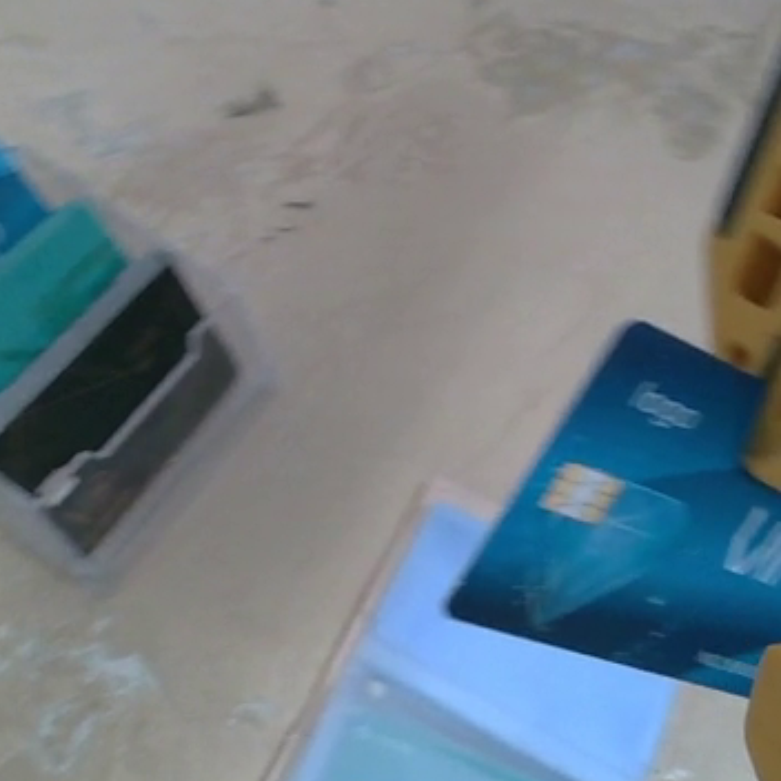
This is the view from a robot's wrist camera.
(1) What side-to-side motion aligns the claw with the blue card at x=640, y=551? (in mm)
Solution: That's 48 millimetres to the right.
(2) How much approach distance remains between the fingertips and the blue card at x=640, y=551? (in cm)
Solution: Approximately 4.2 centimetres.
